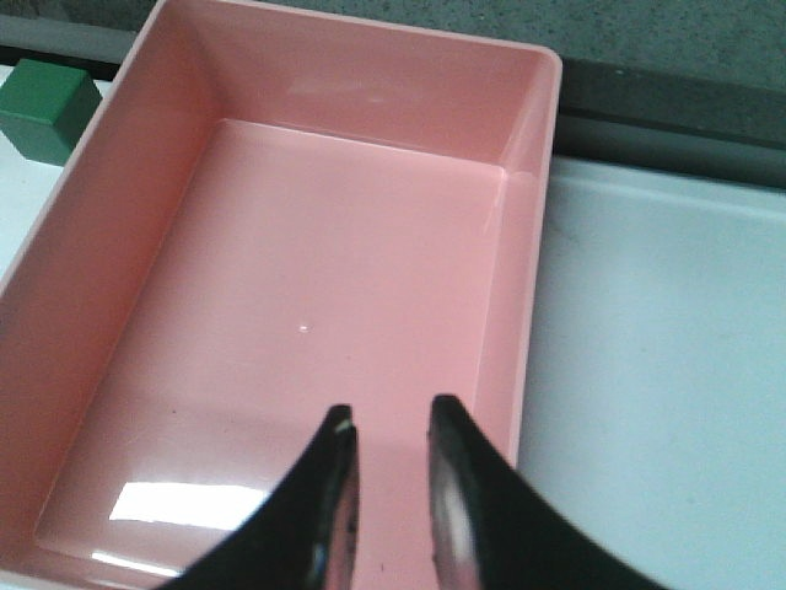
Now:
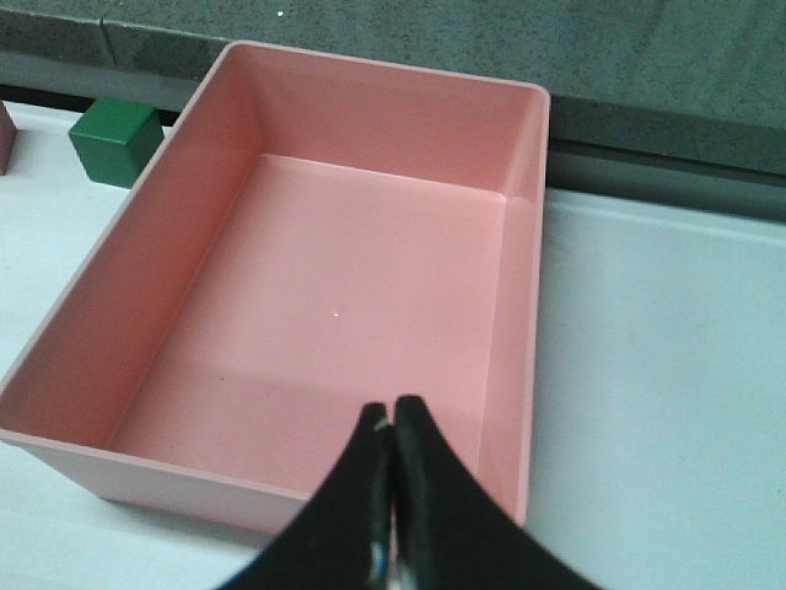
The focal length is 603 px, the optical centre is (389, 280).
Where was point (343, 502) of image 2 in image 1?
on the gripper
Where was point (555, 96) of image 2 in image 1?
[570, 60]
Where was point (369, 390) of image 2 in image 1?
hidden
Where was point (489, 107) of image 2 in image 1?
[487, 73]
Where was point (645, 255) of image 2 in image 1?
[666, 244]
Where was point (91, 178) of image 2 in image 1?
[25, 156]
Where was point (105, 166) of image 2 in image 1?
[33, 144]
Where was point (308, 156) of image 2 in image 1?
[275, 122]
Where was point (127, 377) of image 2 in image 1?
[63, 419]
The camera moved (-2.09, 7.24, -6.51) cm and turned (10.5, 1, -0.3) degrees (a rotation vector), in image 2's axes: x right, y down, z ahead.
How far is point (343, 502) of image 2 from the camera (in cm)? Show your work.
Match in image 1: it moves with the camera, so can't triangulate
Depth by eye ≈ 7.8 cm
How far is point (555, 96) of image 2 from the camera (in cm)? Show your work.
Match in image 1: (570, 60)
Lens distortion: small
Corrected for the turn = (570, 60) rotated by (-10.5, -1, 0.3) degrees = (551, 180)
Shift in y = 180 - 96 = 84 px
Pixels from centre = 180 - 280 = -100 px
Depth = (focal length × move down - pixels from centre × move ahead) / shift = (603 × 7.24 - (-100) × (-6.51)) / 84 = (4365.72 - 651) / 84 = 3714.72 / 84 = 44.2 cm
